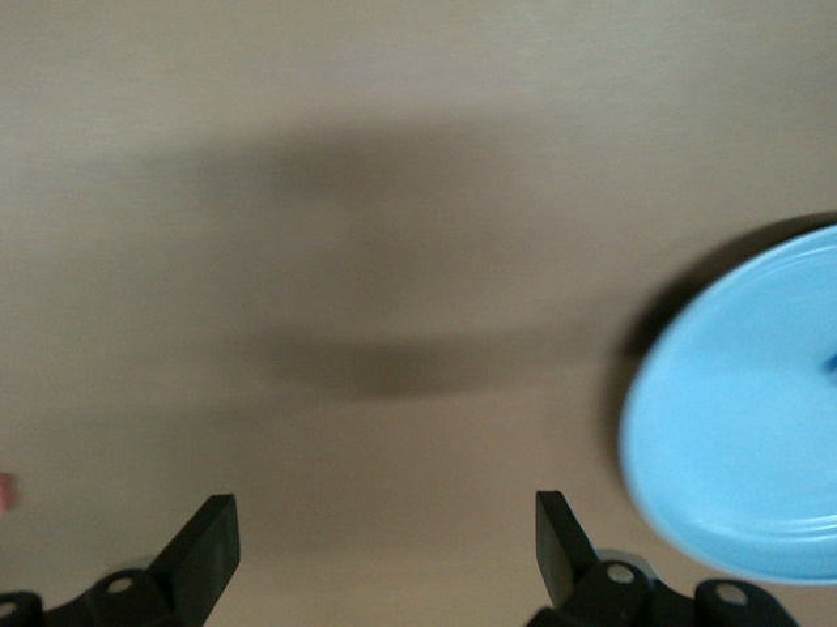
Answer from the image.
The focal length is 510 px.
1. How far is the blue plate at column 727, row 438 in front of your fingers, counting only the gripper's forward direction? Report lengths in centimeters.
9.1 cm.
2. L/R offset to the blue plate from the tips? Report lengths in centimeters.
Right 16.9 cm.
